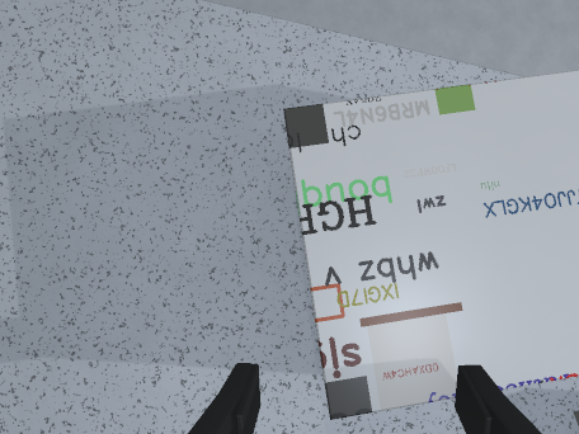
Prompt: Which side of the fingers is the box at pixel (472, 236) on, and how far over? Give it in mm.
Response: My estimate is 51 mm right.

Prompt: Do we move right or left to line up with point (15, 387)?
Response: Point (15, 387)? left.

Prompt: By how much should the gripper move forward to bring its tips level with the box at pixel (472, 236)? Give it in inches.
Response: 1.0 in more.

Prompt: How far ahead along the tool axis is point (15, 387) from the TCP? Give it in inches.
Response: Approx. 2.5 in.

